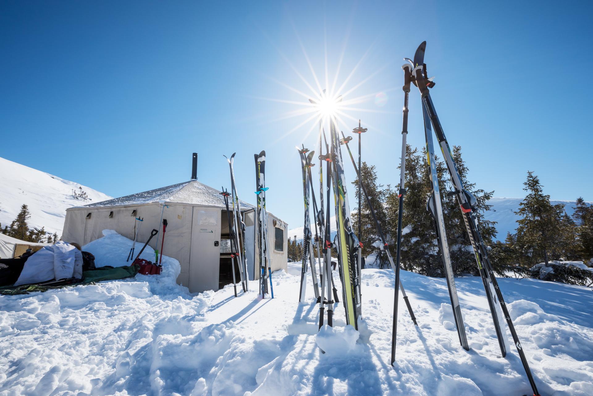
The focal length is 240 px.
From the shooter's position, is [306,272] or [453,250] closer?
[306,272]

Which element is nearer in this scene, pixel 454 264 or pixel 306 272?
pixel 306 272

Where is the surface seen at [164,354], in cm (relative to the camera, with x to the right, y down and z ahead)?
(-114, 134, 206)

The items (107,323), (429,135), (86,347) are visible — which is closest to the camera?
(429,135)

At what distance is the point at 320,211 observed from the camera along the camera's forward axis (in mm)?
3410

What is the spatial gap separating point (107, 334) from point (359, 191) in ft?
12.3

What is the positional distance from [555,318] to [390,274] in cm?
341

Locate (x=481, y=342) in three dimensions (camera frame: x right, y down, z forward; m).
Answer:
(1.56, 1.21, 2.01)

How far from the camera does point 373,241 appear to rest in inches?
516

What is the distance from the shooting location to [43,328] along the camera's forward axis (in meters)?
3.17

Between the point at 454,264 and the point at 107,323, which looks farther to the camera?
the point at 454,264

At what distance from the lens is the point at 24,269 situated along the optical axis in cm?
459

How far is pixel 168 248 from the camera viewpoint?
7.33 metres

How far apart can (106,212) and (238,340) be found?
8442 millimetres

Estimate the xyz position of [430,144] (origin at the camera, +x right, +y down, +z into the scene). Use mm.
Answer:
(1167, -464, 2084)

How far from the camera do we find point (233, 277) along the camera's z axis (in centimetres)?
513

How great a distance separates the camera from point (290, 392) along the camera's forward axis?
1425mm

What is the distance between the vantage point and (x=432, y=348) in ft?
6.34

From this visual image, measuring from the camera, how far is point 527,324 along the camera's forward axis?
242cm

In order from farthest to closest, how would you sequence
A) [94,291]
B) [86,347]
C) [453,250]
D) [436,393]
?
[453,250] → [94,291] → [86,347] → [436,393]

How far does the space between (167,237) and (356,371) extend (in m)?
7.23

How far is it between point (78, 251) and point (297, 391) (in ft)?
20.5

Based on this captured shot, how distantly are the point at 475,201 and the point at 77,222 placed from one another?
1131cm
